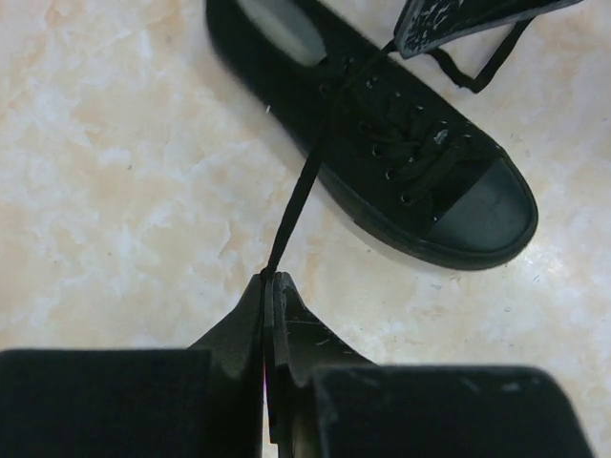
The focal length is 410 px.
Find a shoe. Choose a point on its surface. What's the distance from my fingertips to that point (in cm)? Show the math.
Where the fingertips would meet: at (272, 282), depth ≈ 14.9 cm
Shoe: at (418, 176), depth ≈ 23.5 cm
Ahead = object depth − fingertip depth = 23.5 − 14.9 = 8.6 cm
Right of the fingertips ≈ 8.4 cm
Down from the fingertips ≈ -5.0 cm
Distance = √(ahead² + right² + down²) = √(8.6² + 8.4² + (-5.0)²) = 13.0 cm
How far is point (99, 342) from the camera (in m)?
0.287
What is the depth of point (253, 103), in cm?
29.6
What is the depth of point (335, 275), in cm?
27.7
